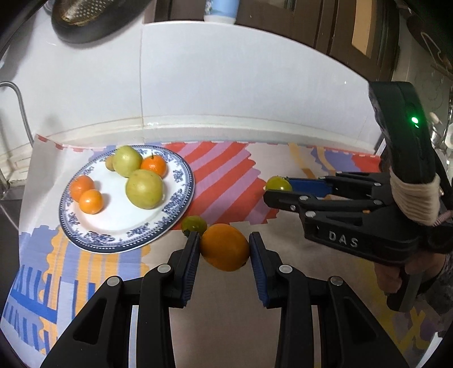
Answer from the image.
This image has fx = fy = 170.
<question>Give me the direct distance from the blue-patterned plate at (84, 229) to the orange fruit at (224, 247).
a. 9.2 cm b. 4.6 cm c. 2.3 cm d. 18.5 cm</question>
<answer>d</answer>
<question>check: width of the orange fruit < 8.1 cm?
a. No b. Yes</question>
<answer>b</answer>
